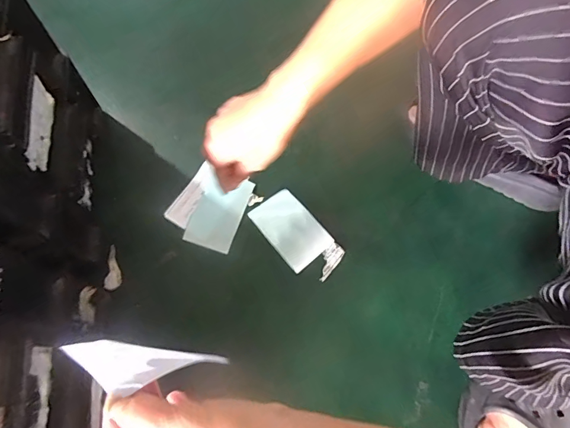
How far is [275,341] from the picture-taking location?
46.9 cm

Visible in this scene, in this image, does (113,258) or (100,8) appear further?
(100,8)

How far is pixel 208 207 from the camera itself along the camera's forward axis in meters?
0.539

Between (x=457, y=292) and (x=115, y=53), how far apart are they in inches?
23.93

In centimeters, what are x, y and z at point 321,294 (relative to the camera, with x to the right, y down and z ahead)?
(4.5, 10.0, 50.1)

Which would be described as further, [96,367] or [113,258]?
[113,258]

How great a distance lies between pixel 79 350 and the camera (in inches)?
10.53

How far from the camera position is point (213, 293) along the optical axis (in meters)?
0.484

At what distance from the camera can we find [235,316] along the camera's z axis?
0.475 m

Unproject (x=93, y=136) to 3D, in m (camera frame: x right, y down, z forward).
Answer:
(-0.269, -0.110, 0.568)

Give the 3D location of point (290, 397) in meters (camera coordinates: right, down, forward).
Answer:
(0.005, 0.199, 0.438)

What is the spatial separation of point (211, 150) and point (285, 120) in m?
0.075

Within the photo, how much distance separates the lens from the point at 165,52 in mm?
647

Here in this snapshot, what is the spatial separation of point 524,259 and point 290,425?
1.441 feet

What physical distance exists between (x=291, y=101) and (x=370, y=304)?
27.9 cm

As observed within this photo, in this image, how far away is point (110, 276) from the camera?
0.504m

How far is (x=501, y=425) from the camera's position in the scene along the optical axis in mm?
423

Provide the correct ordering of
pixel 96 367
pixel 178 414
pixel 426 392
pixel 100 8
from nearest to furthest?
pixel 178 414
pixel 96 367
pixel 426 392
pixel 100 8

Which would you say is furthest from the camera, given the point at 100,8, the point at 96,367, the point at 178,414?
the point at 100,8

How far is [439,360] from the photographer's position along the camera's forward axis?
48.0 centimetres

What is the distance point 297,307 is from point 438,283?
0.184m

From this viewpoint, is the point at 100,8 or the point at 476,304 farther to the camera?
the point at 100,8

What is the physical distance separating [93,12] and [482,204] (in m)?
0.675
